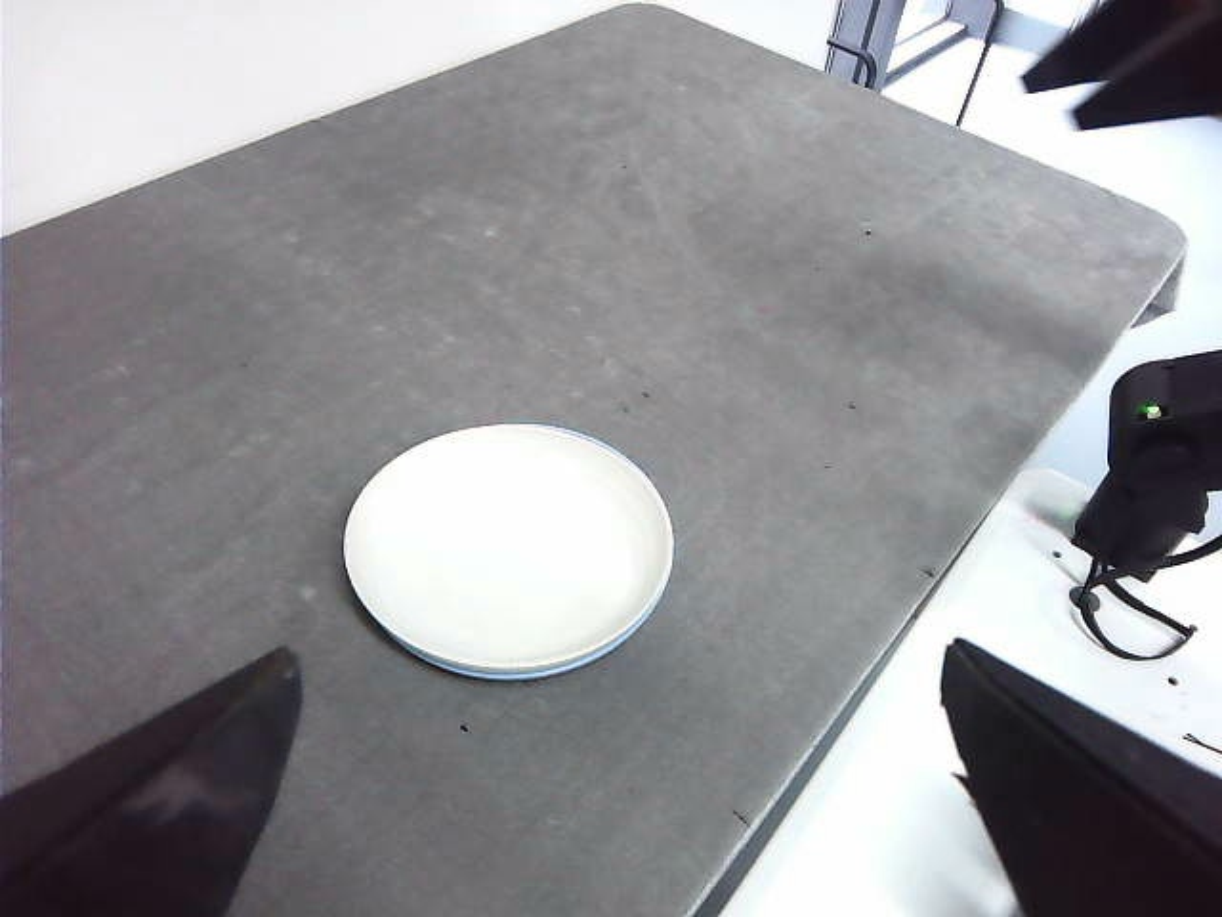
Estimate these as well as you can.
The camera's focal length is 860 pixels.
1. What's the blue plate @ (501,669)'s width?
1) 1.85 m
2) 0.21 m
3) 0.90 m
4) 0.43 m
2)
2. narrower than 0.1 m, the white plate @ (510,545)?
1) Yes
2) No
2)
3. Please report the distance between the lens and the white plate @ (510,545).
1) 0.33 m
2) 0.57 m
2)
